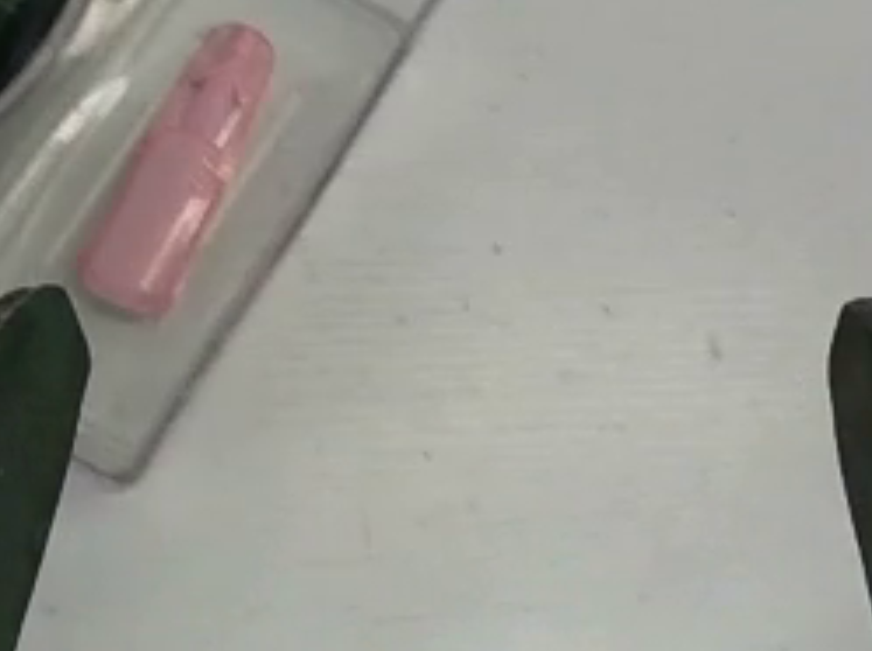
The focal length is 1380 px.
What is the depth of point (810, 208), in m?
0.416
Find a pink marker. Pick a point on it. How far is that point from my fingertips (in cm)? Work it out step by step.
Where the fingertips would meet: at (449, 325), depth ~ 14.9 cm
Pink marker: at (141, 253), depth ~ 36.8 cm
Forward = object depth - fingertip depth = 36.8 - 14.9 = 21.9 cm
Right of the fingertips ~ -9.0 cm
Down from the fingertips ~ 0.6 cm
Total distance = sqrt(forward**2 + right**2 + down**2) = sqrt(21.9**2 + (-9.0)**2 + 0.6**2) = 23.7 cm
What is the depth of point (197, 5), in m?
0.399
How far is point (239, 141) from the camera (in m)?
0.388
